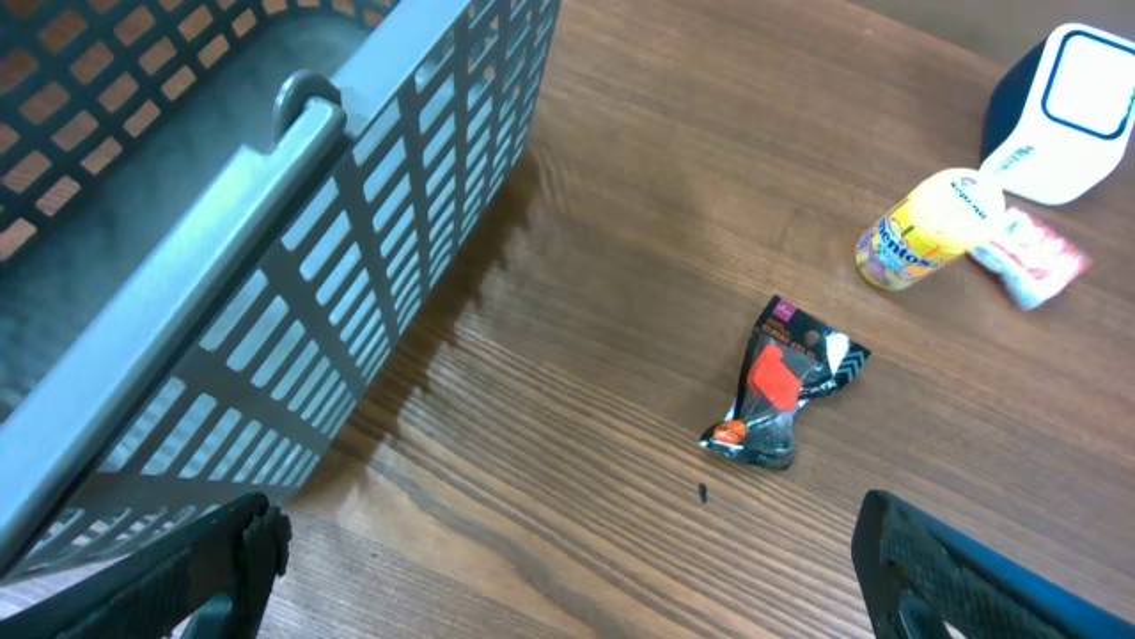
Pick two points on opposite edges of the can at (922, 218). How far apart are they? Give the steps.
Physical span ≈ 5.3 cm
Opposite edges: (910, 196), (947, 261)
Apparent span = √((947 - 910)² + (261 - 196)²) = 75 px
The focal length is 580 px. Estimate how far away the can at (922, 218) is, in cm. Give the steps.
Distance = focal length × physical span / apparent span = 580 × 5.3 / 75 = 41.0 cm
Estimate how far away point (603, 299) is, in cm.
43.8
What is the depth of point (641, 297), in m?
0.443
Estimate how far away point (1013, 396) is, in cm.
44.6
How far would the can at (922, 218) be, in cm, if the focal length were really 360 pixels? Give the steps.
Distance = focal length × physical span / apparent span = 360 × 5.3 / 75 = 25.4 cm
